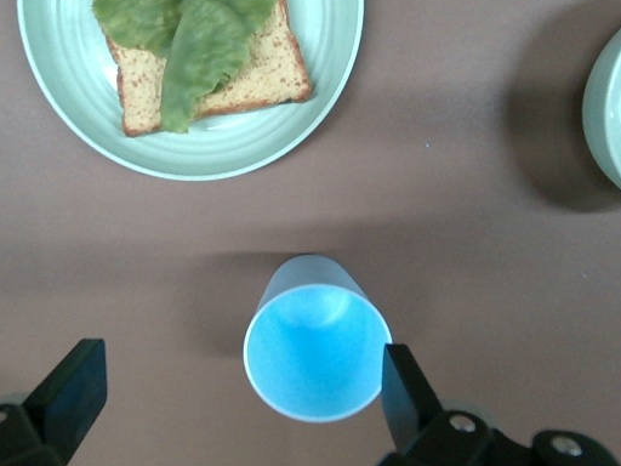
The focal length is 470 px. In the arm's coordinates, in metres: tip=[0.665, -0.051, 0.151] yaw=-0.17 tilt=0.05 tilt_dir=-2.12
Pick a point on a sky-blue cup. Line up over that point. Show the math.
Sky-blue cup: pixel (317, 340)
Going straight down, the gripper lands at: (263, 252)
Gap right in the image ≈ 0.034 m
Gap up in the image ≈ -0.058 m
Image right, in the arm's axes = (cos(yaw), sin(yaw)) = (cos(-0.17), sin(-0.17)) = (0.986, -0.169)
Image up, in the arm's axes = (-sin(yaw), cos(yaw)) = (0.169, 0.986)
Move = gap right × image right + gap up × image up = 0.034 × (0.986, -0.169) + (-0.058) × (0.169, 0.986) = (0.024, -0.063) m
Goal = tip + move = (0.665, -0.051) + (0.024, -0.063) = (0.689, -0.114) m
Length of the move = √(0.024² + (-0.063)²) = 0.067 m
Lined up to begin with (within 0.02 m)? 0.067 ≥ 0.02, so no
